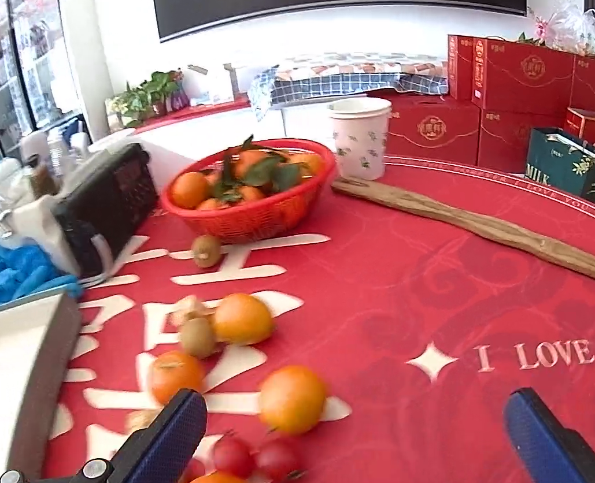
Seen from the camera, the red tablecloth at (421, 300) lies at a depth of 22.5 cm.
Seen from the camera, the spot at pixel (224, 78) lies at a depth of 160.0 cm.
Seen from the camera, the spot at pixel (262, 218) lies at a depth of 28.7 cm.
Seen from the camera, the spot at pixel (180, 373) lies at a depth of 17.8 cm.
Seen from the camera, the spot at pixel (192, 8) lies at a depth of 146.4 cm.
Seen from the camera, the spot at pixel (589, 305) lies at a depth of 18.8 cm.
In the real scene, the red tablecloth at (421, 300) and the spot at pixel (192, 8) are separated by 186.1 cm, point to point.
